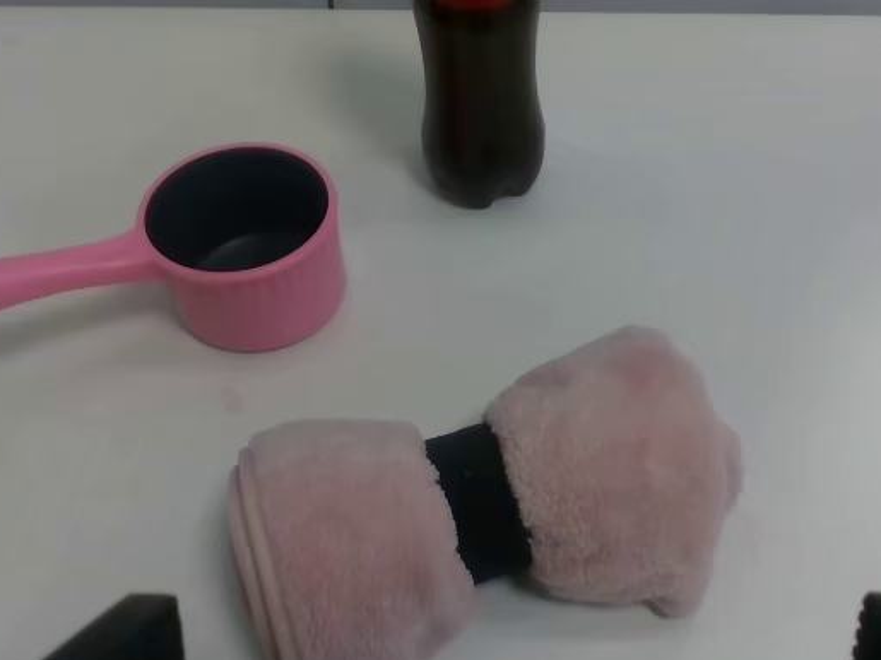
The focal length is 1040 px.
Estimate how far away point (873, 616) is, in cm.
10.9
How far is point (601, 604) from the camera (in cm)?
41.1
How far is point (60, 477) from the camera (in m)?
0.448
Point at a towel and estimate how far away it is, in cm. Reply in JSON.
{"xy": [611, 471], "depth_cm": 36.5}
